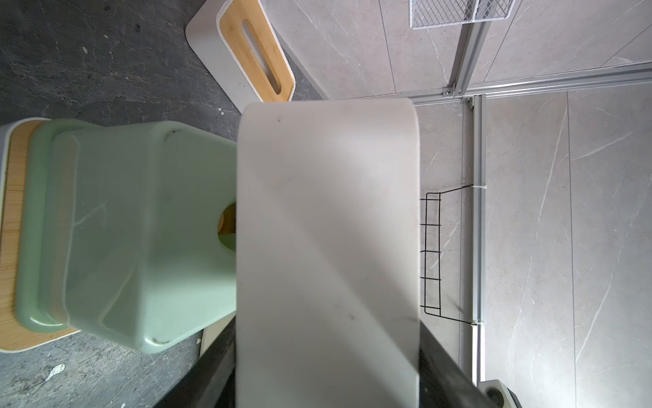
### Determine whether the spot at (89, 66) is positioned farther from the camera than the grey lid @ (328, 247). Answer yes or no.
yes

